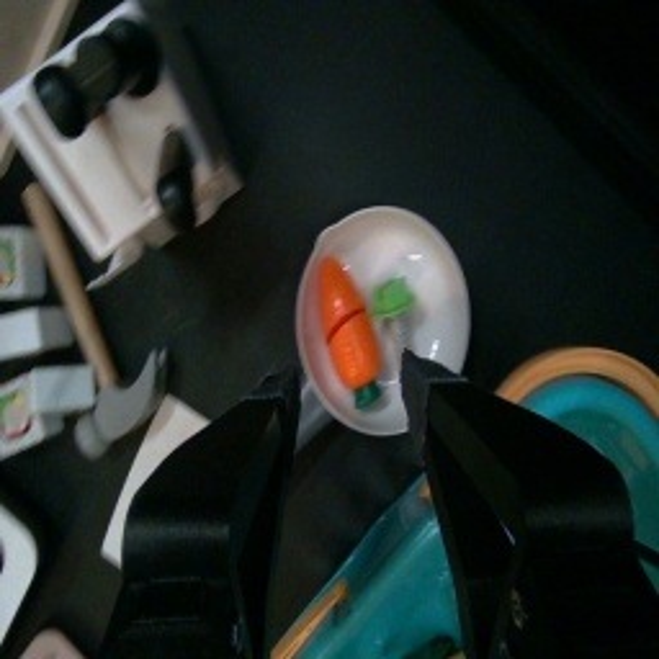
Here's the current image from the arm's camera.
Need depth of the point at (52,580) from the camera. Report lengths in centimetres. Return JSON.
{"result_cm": 30.3}
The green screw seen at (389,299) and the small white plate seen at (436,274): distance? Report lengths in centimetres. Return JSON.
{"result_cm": 3.6}
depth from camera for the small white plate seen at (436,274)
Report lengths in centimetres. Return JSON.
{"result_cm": 28.4}
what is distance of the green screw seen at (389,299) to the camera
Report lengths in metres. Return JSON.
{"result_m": 0.280}
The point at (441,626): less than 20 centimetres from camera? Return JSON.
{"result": false}
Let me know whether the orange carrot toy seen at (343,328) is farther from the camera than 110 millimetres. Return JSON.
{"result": true}
